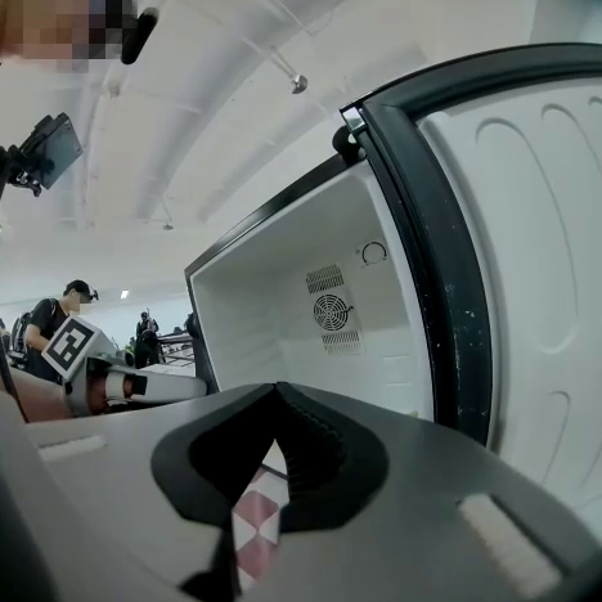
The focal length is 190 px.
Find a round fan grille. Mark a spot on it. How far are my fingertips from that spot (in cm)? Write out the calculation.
Where the fingertips would meet: at (265, 384), depth ~ 10.7 cm
Round fan grille: at (331, 311), depth ~ 43.4 cm
Ahead = object depth - fingertip depth = 43.4 - 10.7 = 32.7 cm
Right of the fingertips ~ 13.0 cm
Down from the fingertips ~ -1.0 cm
Distance = sqrt(ahead**2 + right**2 + down**2) = sqrt(32.7**2 + 13.0**2 + (-1.0)**2) = 35.2 cm
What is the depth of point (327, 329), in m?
0.447
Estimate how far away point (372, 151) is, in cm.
11.0
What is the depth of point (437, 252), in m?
0.091
